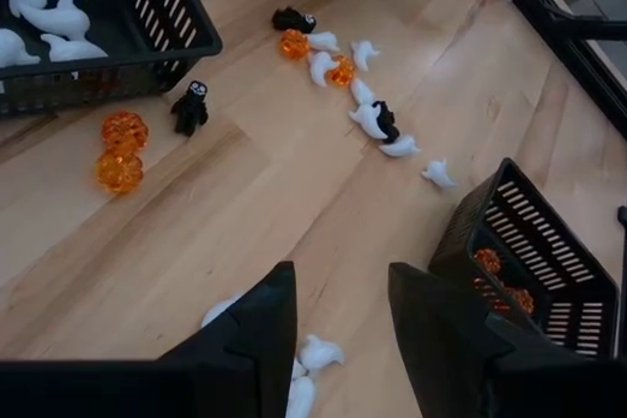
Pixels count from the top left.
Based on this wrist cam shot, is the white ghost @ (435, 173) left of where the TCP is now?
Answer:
no
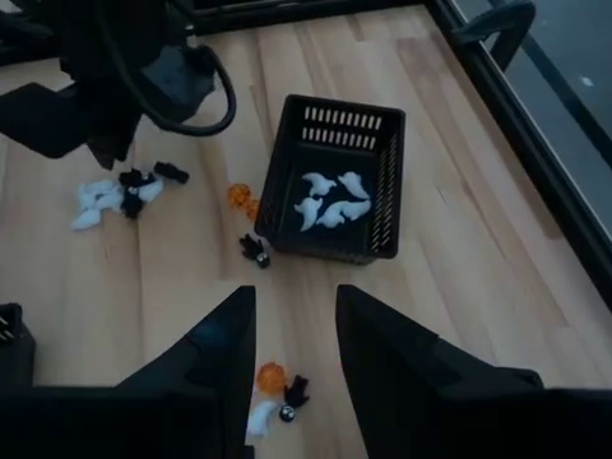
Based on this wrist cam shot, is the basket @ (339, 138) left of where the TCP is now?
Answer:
no
